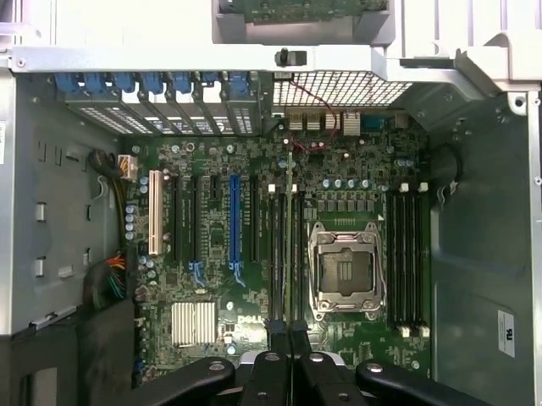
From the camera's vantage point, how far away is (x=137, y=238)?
35.1cm

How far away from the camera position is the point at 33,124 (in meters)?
0.223

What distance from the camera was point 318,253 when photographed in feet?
1.134

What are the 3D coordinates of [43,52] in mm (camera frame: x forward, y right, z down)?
(204, -140, -96)

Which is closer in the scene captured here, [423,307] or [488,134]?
[488,134]

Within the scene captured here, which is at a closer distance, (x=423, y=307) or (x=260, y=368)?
(x=260, y=368)

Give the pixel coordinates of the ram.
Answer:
(288, 228)

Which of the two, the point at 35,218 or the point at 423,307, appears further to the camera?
the point at 423,307

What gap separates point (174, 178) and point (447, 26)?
356 millimetres

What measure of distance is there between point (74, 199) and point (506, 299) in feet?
1.120

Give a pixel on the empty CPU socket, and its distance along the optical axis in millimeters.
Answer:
(345,268), 350 millimeters

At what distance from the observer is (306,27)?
1.210 feet

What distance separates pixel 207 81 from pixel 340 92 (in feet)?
0.372

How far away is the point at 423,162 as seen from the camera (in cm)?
35.7

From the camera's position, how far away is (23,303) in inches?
8.46

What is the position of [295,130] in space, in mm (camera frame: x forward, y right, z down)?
(355, 26, -81)

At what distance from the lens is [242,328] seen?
349 mm

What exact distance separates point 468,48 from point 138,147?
306mm

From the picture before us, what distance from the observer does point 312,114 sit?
34.0 centimetres
